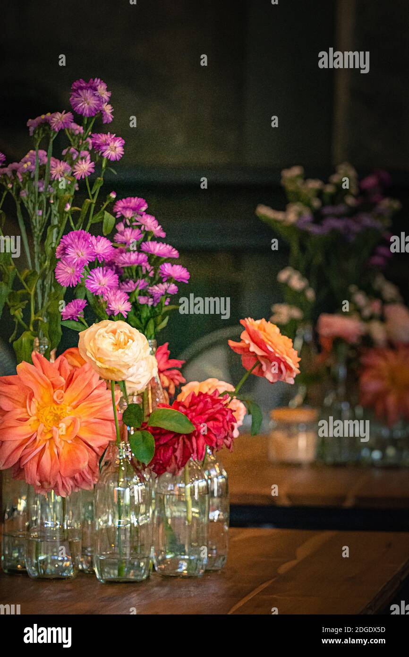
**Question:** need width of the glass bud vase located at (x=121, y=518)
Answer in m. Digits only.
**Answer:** 0.06

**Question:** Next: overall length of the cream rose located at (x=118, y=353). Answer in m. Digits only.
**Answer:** 0.08

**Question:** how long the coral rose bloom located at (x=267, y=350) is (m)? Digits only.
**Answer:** 0.08

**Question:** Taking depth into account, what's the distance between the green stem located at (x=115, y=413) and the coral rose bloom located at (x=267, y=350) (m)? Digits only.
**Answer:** 0.17

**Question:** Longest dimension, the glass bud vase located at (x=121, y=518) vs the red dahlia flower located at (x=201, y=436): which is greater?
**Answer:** glass bud vase

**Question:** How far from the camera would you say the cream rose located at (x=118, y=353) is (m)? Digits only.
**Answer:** 1.22

